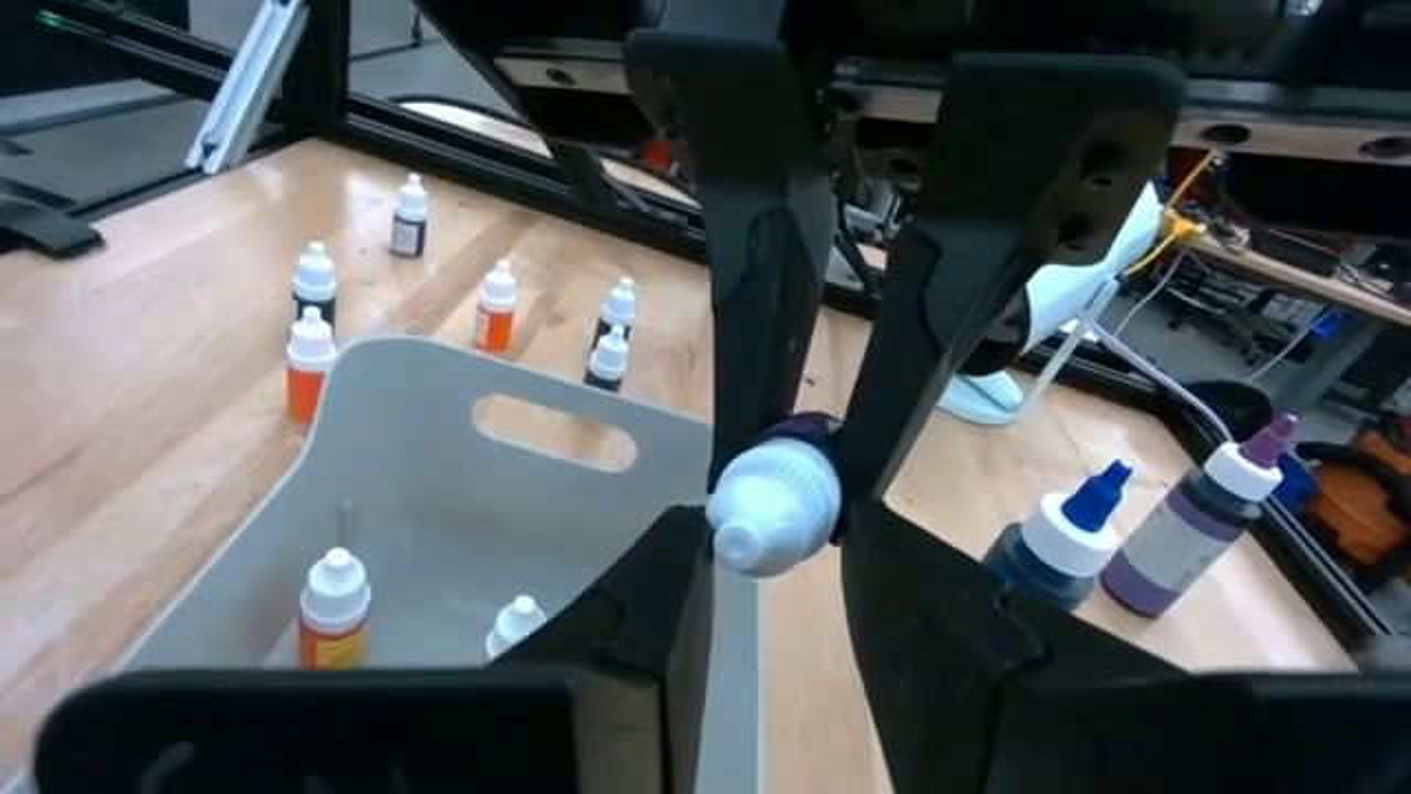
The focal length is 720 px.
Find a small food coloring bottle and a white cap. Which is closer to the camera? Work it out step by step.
Small food coloring bottle: pixel (408, 219), depth ≈ 42.2 cm
White cap: pixel (777, 499), depth ≈ 9.5 cm
Compare the depths: 9.5 < 42.2
Answer: white cap
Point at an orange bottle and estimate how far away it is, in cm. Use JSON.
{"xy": [311, 353], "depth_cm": 28.6}
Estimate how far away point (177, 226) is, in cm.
38.4
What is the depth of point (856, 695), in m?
0.27
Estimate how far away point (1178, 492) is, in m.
0.34
